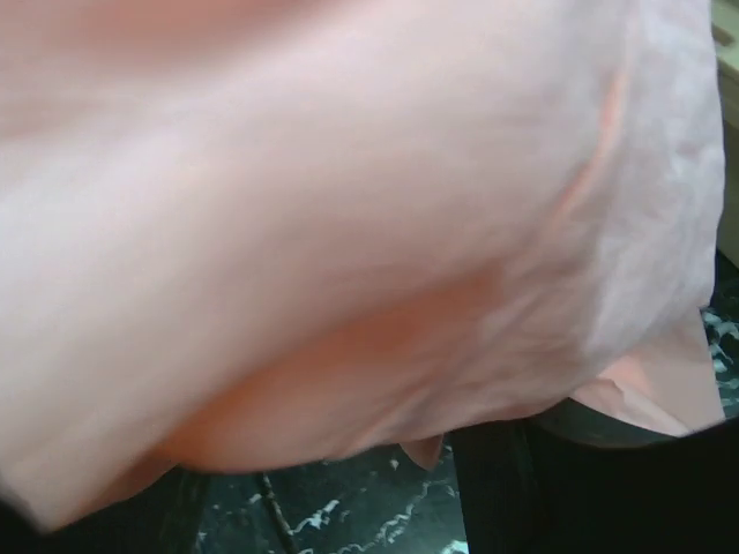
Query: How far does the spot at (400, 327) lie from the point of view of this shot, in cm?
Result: 6 centimeters.
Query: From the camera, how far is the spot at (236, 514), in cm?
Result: 40 centimeters.
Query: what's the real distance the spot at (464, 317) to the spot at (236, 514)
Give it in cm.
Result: 40 centimeters.
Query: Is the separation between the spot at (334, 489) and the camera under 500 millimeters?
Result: Yes.
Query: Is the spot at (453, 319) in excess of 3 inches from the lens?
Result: No.
